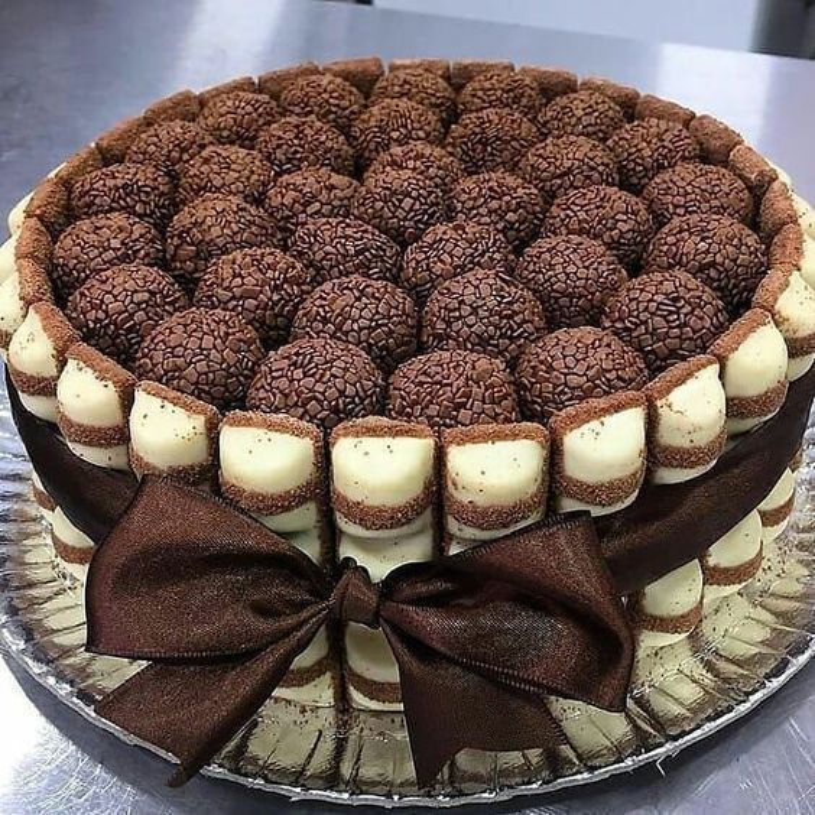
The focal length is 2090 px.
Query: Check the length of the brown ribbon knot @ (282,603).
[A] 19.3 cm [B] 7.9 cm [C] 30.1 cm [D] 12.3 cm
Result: D
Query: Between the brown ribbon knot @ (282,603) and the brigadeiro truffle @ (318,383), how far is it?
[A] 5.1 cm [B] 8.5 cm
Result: A
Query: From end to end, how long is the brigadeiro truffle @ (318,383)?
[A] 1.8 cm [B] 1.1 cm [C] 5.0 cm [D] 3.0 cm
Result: D
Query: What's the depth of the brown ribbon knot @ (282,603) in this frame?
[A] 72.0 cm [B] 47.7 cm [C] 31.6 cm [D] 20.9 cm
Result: B
